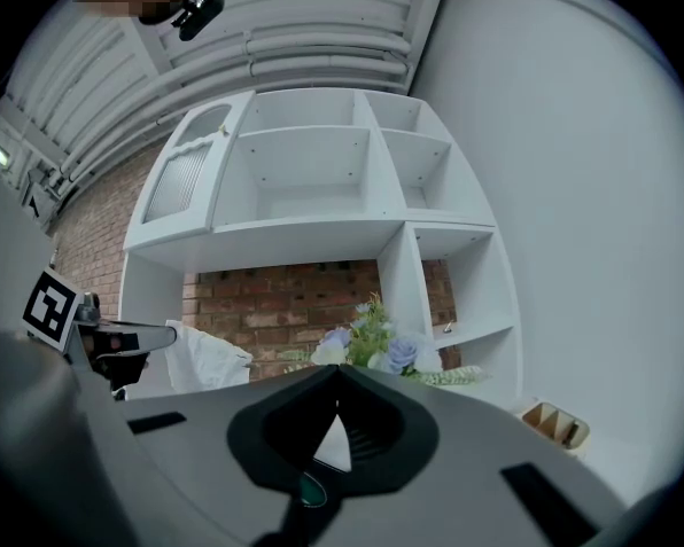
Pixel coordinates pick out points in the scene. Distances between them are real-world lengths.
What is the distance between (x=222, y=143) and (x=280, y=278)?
0.450 meters

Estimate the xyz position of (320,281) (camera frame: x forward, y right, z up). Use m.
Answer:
(0.600, -0.074, -0.028)

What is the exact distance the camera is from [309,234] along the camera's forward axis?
14.45 inches

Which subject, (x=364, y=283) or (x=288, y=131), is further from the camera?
(x=364, y=283)

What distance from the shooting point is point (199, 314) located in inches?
20.72

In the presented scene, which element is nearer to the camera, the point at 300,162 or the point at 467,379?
the point at 467,379

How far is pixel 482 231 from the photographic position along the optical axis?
367 millimetres

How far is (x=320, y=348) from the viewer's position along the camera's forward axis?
20.0cm

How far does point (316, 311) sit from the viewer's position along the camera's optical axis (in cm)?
57.4

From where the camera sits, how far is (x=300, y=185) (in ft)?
2.000

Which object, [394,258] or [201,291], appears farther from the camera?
[201,291]

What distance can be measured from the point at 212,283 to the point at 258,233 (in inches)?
15.93

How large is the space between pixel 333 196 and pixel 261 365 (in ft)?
2.152

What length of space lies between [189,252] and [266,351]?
0.386 meters

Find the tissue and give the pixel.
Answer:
(207, 357)

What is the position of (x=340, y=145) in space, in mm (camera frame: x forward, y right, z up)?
(464, -3, 393)

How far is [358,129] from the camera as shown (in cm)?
41.6

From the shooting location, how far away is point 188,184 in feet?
1.061
